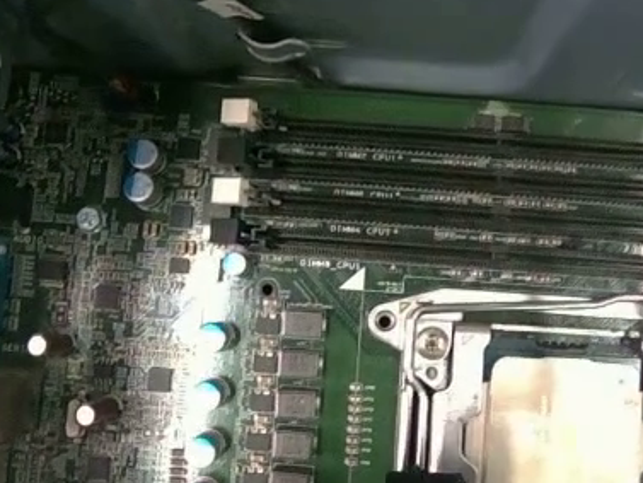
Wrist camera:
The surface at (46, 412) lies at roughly 0.189 m from the camera.
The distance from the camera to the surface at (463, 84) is 0.186 m.
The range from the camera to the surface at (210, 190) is 0.189 m.
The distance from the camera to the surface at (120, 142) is 0.196 m.
